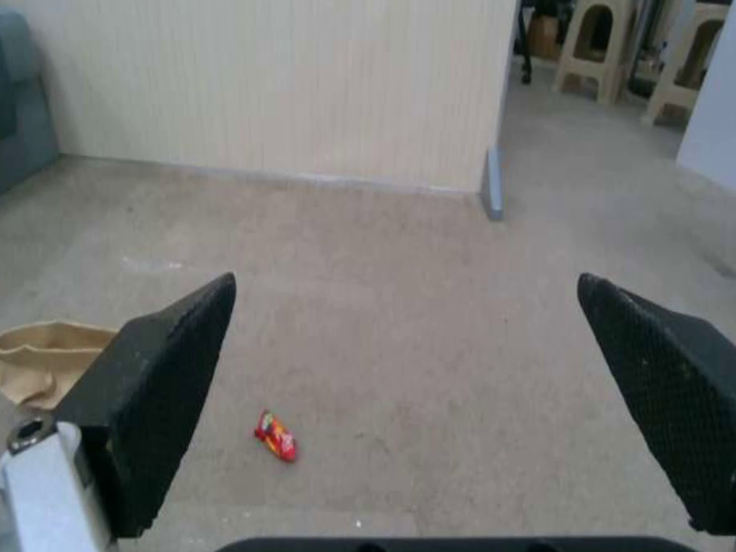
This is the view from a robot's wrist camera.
the spot at pixel (170, 130) distance from lens: 1.119 m.
proximity winner the spot at pixel (565, 152) vs the spot at pixel (28, 161): The spot at pixel (28, 161).
camera range to the spot at pixel (278, 320): 0.689 m.
